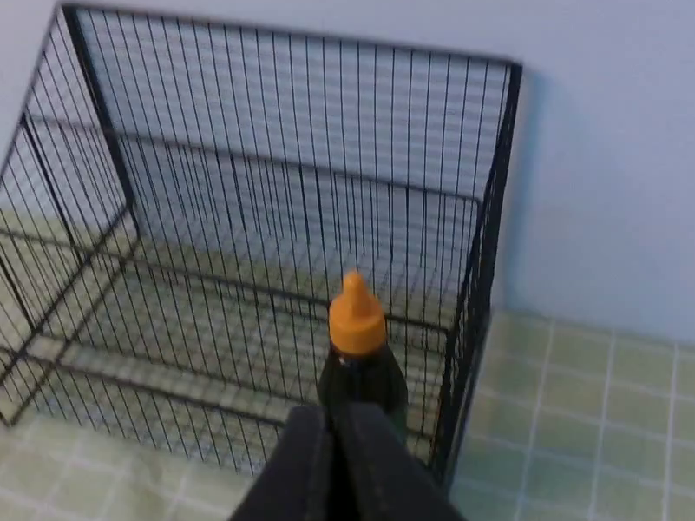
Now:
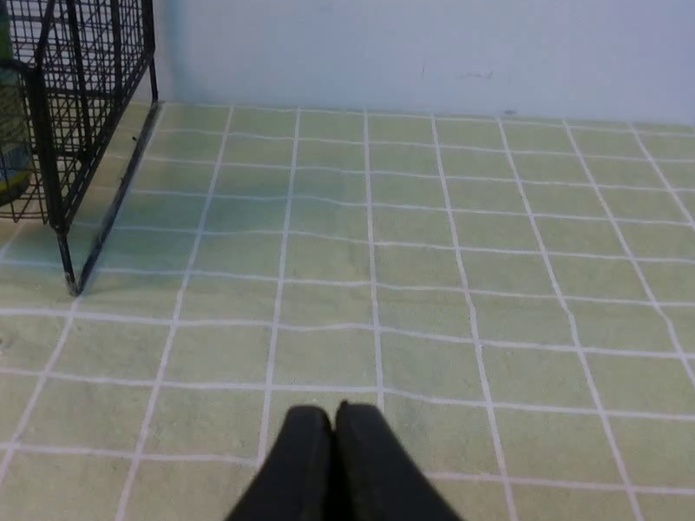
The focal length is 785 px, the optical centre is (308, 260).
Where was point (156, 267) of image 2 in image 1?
out of view
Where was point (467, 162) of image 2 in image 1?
out of view
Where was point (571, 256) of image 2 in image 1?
out of view
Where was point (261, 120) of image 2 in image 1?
[577, 354]
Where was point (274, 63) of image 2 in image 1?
[595, 304]
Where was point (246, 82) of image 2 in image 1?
[568, 312]
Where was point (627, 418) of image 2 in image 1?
out of view
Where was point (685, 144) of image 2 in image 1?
out of view
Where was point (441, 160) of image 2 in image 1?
out of view
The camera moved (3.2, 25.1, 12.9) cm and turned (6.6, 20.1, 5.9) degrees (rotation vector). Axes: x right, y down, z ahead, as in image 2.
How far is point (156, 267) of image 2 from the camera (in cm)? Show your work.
Match in image 1: out of view, so can't triangulate
Depth ≈ 42.1 cm
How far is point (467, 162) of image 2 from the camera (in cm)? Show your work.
Match in image 1: out of view, so can't triangulate
Depth ≈ 53.6 cm
